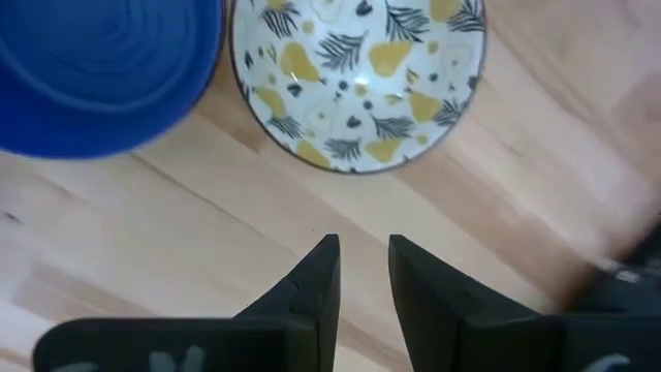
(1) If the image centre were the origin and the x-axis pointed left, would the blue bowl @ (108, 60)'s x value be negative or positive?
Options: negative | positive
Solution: positive
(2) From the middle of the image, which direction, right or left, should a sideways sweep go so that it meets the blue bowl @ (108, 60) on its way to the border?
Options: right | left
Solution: left
